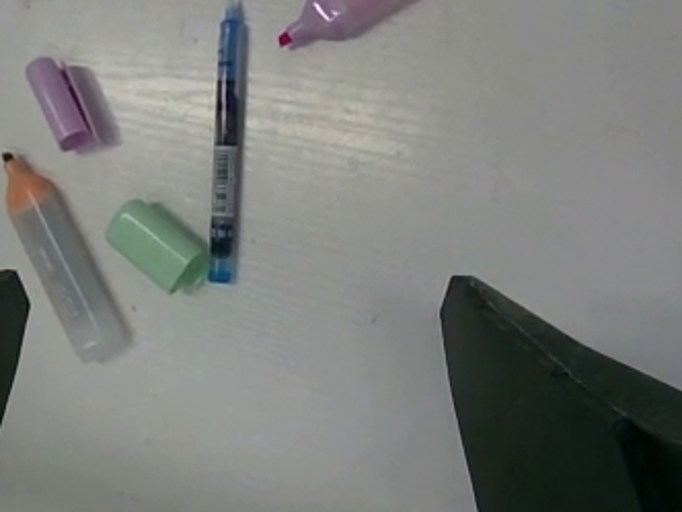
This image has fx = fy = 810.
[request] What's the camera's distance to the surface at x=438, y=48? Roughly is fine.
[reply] 32cm
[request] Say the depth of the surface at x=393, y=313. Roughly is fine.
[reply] 33cm
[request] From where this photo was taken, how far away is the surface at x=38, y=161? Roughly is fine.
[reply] 36cm
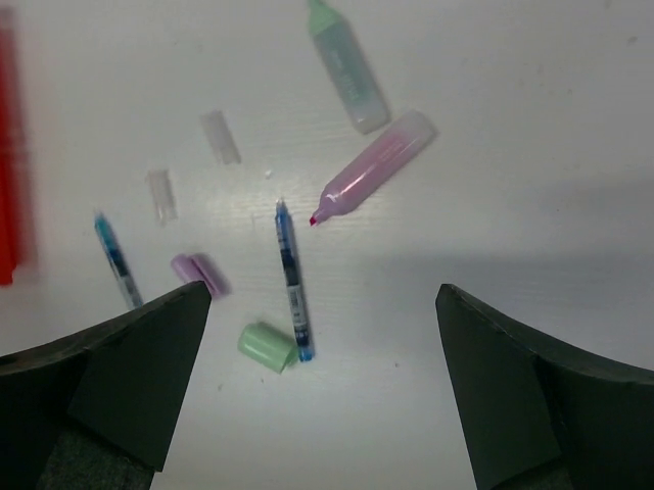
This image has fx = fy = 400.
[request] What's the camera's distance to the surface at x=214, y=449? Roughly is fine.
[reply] 33cm
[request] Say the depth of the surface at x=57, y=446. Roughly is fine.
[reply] 7cm
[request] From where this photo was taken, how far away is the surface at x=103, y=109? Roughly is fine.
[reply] 33cm
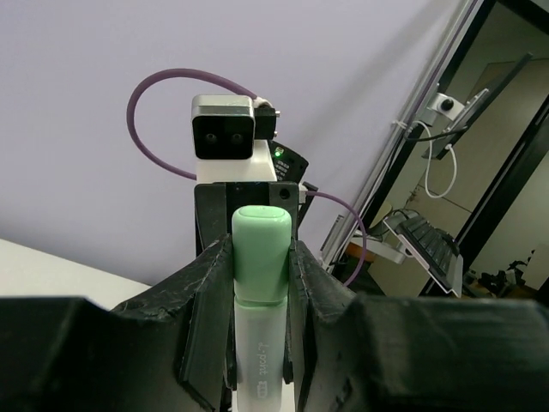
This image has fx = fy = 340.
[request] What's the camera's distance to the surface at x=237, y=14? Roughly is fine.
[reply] 62cm
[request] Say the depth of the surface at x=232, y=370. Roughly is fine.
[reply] 17cm
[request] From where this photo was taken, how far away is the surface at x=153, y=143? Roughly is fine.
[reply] 69cm
